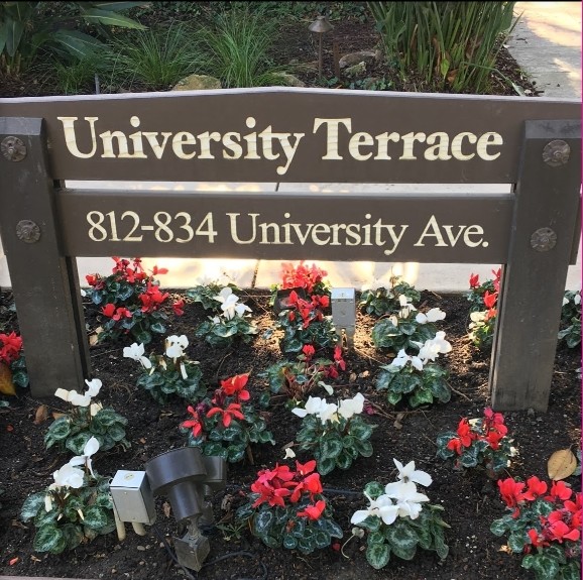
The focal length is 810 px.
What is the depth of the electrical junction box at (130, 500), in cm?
207.8
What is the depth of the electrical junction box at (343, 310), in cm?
284.0
